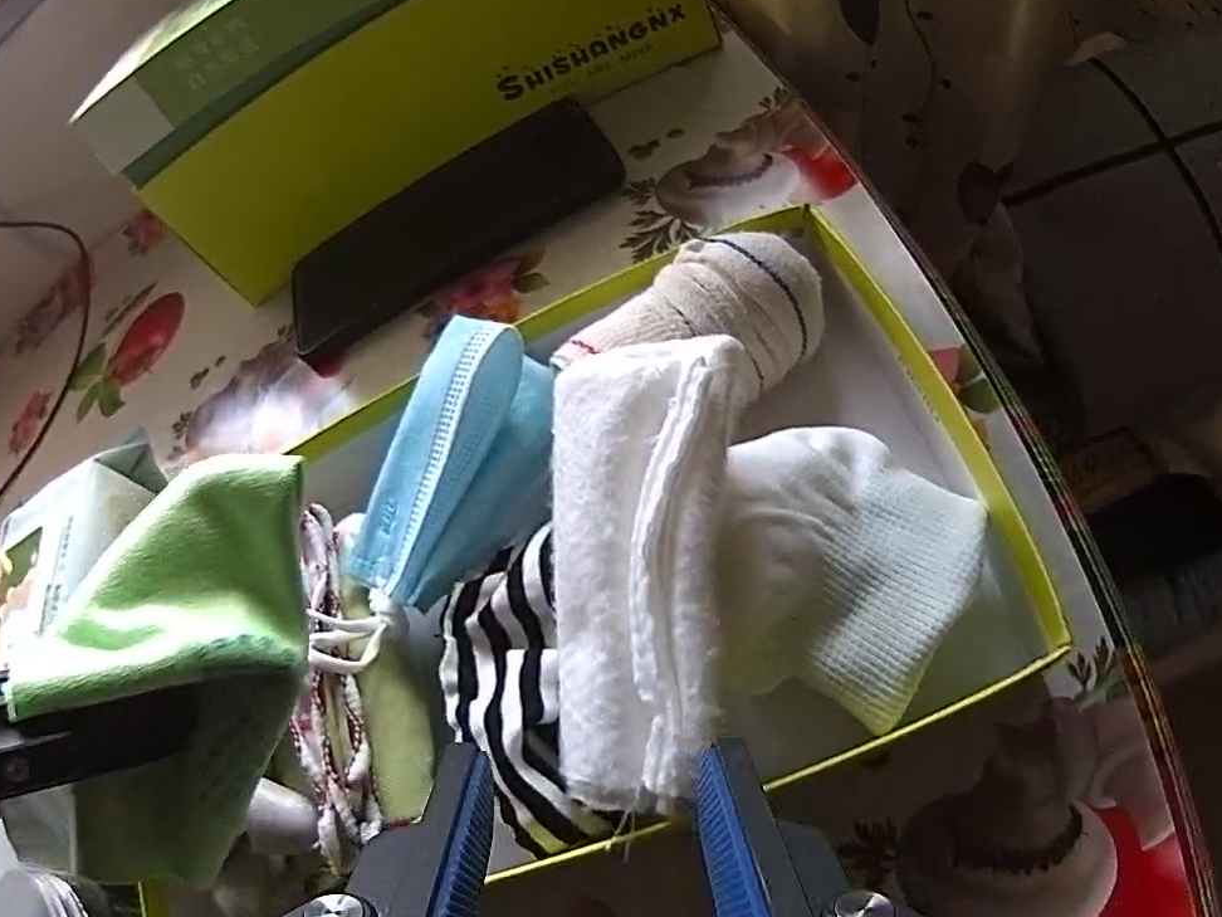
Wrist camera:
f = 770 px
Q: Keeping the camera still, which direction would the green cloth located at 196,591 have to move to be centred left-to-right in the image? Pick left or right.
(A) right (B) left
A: (A) right
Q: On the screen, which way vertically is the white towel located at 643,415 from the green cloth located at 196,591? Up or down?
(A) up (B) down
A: (A) up
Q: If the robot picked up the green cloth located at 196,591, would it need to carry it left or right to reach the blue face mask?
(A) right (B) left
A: (A) right
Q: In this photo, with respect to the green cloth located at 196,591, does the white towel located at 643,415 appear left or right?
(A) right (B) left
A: (A) right
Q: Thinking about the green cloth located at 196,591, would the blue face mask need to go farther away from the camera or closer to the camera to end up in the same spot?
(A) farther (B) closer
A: (B) closer
